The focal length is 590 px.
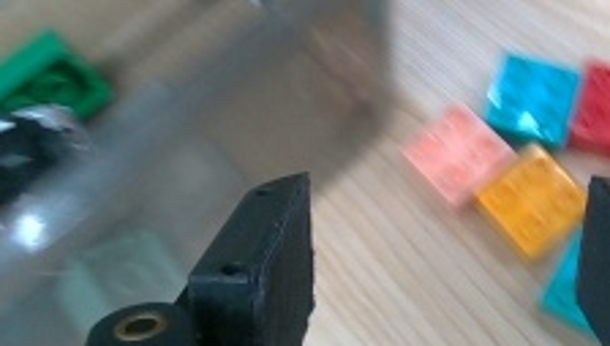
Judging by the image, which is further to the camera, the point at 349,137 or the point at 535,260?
the point at 349,137

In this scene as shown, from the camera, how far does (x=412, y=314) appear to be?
22.5 cm

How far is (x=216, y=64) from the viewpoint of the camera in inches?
11.10

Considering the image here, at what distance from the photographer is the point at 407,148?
0.227 meters

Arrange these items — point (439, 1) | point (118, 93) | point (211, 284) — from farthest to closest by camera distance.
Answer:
1. point (118, 93)
2. point (439, 1)
3. point (211, 284)

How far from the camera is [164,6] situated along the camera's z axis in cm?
30.1

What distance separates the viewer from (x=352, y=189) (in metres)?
0.248

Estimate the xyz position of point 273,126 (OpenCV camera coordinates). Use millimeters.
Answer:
(-13, -20, 265)

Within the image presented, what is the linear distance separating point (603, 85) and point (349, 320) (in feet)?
0.437

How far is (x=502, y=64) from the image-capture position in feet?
0.750

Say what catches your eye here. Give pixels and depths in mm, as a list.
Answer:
- container wall (219, 74): 279 mm

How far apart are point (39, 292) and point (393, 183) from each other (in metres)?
0.158

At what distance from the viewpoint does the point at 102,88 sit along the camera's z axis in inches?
11.05

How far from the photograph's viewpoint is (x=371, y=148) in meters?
0.251

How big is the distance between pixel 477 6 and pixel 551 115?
0.072 m

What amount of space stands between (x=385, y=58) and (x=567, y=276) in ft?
0.405

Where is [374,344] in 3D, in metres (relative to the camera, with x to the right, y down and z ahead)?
(0.027, 0.066, 0.225)

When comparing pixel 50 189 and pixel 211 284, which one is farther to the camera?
pixel 50 189
